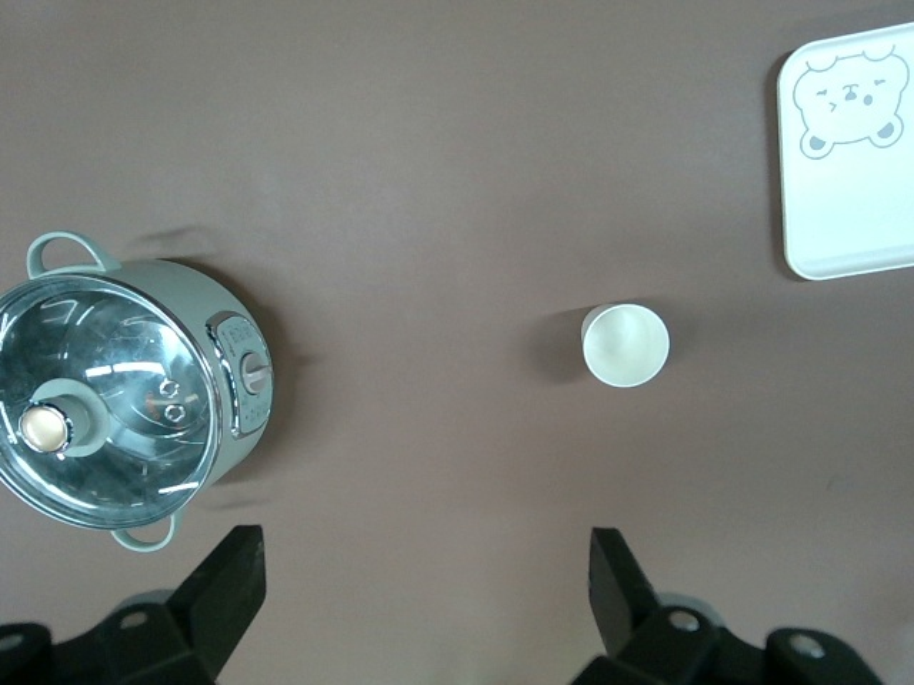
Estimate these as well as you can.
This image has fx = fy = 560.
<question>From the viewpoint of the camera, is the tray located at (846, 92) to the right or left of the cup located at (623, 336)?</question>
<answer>right</answer>
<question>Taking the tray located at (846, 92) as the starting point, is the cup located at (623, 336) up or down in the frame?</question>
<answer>down</answer>
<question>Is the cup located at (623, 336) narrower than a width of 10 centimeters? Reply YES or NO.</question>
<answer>YES</answer>
